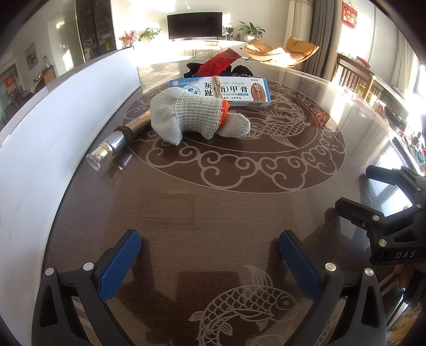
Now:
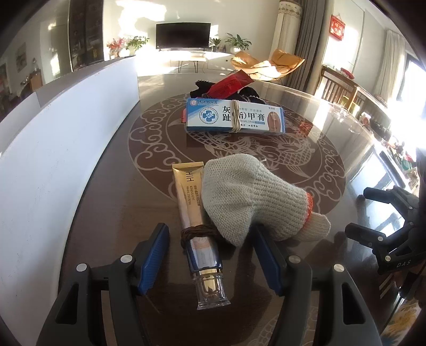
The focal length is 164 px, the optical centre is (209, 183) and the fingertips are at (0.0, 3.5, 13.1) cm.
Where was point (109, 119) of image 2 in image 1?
[105, 102]
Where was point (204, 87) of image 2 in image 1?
[194, 69]
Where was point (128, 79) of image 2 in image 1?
[125, 67]
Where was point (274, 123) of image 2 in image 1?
[258, 93]
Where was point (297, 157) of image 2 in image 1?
[286, 129]
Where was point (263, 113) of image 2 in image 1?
[246, 85]
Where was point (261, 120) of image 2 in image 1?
[244, 92]
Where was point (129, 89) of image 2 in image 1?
[127, 76]
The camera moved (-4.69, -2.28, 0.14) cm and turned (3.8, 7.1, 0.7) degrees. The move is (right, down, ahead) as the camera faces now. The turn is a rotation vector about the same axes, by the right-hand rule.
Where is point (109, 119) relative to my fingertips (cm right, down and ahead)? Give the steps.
Match in image 1: (105, 102)
Lens distortion: too large to triangulate
Depth ≈ 17.6 cm
Right of the camera ≈ -13.3 cm
Down from the camera ≈ -8.6 cm
From the fingertips = (right, down, depth) - fingertips = (-13.3, -8.6, 17.6) - (0.0, 3.5, 13.1) = (-13.3, -12.1, 4.5) cm
Is that point where the fingertips would close? no
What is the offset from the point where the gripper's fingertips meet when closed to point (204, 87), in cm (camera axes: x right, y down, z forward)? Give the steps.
Match in image 1: (194, 69)
Lens distortion: too large to triangulate
Depth ≈ 23.3 cm
Right of the camera ≈ -0.7 cm
Down from the camera ≈ -15.5 cm
From the fingertips = (right, down, depth) - fingertips = (-0.7, -15.5, 23.3) - (0.0, 3.5, 13.1) = (-0.7, -19.0, 10.2) cm
Is that point where the fingertips would close? no
